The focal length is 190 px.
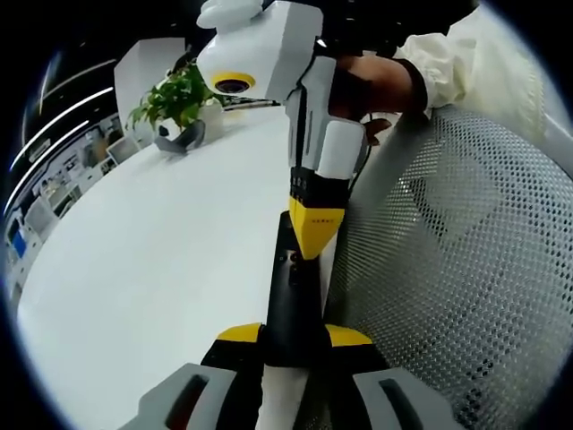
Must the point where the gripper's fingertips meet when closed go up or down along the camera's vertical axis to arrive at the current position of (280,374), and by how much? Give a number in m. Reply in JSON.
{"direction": "down", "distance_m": 0.046}

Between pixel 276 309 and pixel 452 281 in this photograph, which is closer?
pixel 452 281

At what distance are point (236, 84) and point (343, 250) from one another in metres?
0.172

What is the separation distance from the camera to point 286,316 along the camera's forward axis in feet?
0.361

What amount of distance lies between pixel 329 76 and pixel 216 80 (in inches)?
2.98

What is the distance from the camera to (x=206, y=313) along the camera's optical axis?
0.437ft

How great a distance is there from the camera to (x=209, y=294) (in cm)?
14.7

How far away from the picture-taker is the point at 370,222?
0.167m

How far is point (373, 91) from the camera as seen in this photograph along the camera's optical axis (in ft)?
0.320

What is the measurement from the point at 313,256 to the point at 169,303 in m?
0.138

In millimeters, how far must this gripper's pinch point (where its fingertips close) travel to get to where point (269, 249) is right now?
71

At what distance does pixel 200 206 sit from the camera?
0.247m

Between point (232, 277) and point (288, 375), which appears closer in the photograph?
point (288, 375)

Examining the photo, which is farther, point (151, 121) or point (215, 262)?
point (151, 121)

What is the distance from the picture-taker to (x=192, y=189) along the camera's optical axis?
288 mm

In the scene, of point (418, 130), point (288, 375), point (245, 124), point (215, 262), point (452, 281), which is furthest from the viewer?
point (245, 124)

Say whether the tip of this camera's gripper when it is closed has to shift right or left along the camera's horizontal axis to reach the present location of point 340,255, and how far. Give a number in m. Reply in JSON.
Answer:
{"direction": "right", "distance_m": 0.045}

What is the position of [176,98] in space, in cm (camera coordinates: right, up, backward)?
(-38.6, 42.4, -40.4)

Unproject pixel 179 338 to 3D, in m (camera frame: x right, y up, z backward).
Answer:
(-0.095, -0.088, -0.113)

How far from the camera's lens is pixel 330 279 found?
159mm

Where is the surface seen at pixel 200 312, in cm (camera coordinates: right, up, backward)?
(-8.0, -6.9, -13.3)

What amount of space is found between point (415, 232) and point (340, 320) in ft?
0.279

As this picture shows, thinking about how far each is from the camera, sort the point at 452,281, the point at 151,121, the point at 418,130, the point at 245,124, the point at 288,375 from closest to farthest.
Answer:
the point at 452,281 < the point at 288,375 < the point at 418,130 < the point at 151,121 < the point at 245,124

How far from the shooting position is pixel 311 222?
0.383ft

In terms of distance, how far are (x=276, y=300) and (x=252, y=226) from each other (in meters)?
0.108

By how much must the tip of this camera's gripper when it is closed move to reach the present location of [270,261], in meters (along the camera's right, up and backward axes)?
(-0.021, 0.022, -0.048)

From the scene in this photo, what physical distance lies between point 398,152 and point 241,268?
18.3 cm
